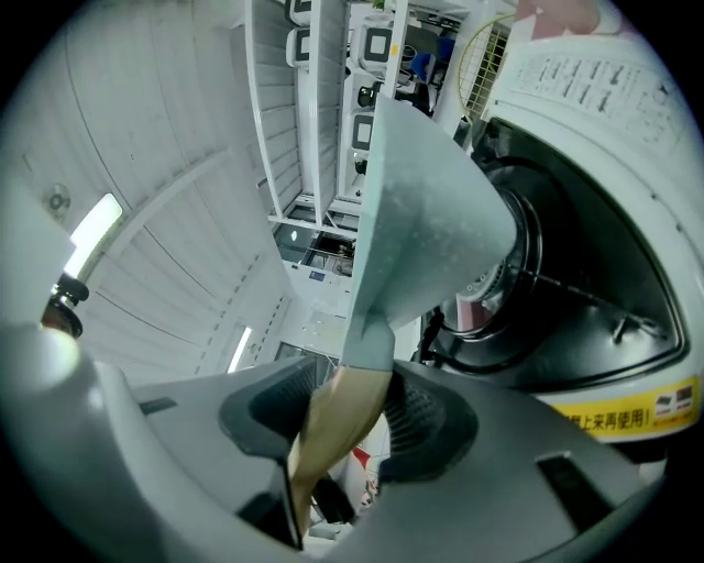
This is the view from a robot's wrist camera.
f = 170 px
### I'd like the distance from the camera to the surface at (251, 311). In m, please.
Looks like 3.19 m.

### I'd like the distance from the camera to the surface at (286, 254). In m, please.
Looks like 5.77 m.

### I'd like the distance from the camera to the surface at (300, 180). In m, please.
Looks like 1.74 m.

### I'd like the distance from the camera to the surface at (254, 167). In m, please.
Looks like 3.66 m.

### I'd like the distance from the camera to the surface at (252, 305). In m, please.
Looks like 3.17 m.

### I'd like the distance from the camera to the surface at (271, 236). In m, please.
Looks like 2.96 m.

